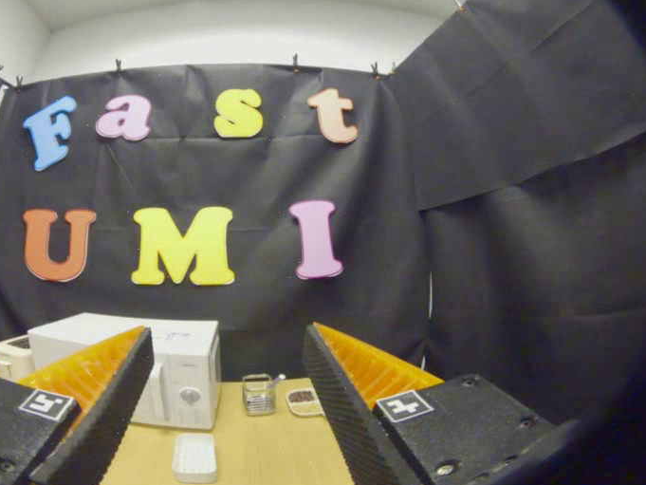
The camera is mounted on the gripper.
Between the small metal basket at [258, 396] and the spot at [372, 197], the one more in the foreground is the small metal basket at [258, 396].
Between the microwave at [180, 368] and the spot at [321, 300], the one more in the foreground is the microwave at [180, 368].
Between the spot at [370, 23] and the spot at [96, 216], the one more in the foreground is the spot at [96, 216].
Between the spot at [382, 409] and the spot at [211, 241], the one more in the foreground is the spot at [382, 409].
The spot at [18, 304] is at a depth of 0.653m.
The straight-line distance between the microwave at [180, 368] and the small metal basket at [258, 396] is 0.267m.
